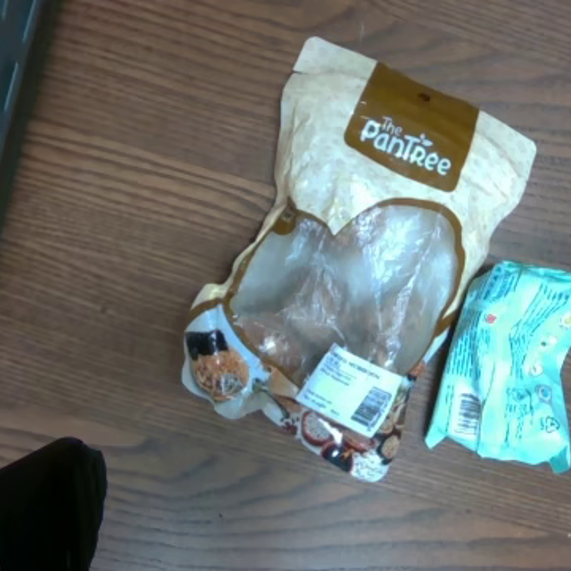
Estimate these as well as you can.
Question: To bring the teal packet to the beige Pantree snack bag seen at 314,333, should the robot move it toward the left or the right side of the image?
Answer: left

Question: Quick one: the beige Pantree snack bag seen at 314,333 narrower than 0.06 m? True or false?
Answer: False.

